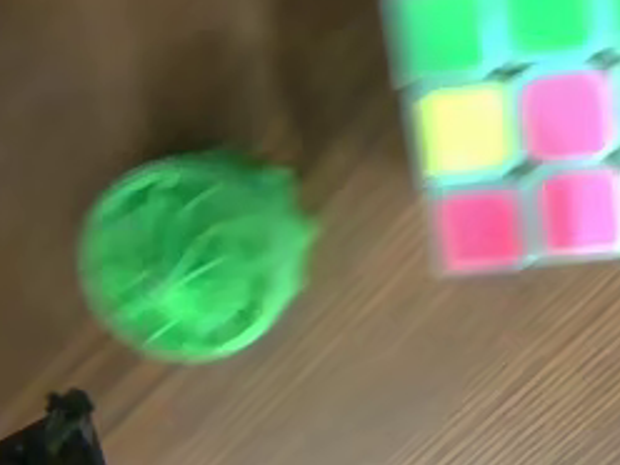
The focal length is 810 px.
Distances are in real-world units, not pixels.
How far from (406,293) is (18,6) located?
130 mm

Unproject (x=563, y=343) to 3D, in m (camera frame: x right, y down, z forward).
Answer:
(0.069, 0.031, 0.215)

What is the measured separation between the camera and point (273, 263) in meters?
0.209

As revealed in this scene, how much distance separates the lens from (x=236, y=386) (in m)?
0.252

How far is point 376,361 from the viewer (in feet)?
0.770

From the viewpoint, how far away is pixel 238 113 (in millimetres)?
225

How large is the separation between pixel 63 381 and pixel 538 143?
0.179 meters

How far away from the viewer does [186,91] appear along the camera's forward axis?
22.7 centimetres

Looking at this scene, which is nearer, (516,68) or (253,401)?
(516,68)

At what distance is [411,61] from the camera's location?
0.149 metres

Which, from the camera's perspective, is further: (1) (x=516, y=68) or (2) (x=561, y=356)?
(2) (x=561, y=356)

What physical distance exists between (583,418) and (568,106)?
112 mm

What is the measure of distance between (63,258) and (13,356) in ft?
0.125

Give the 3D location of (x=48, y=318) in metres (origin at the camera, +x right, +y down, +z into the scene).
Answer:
(-0.074, 0.024, 0.265)

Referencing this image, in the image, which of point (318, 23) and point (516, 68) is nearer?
point (516, 68)

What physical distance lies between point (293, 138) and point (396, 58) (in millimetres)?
36

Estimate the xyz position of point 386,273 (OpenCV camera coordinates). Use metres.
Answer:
(0.022, 0.011, 0.225)

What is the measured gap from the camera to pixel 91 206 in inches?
9.76

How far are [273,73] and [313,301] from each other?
0.210 ft

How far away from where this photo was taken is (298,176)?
225mm

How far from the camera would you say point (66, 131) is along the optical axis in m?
0.243

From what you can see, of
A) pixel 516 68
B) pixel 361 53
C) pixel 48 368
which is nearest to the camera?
pixel 516 68

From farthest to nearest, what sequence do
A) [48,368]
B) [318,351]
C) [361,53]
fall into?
[48,368], [318,351], [361,53]
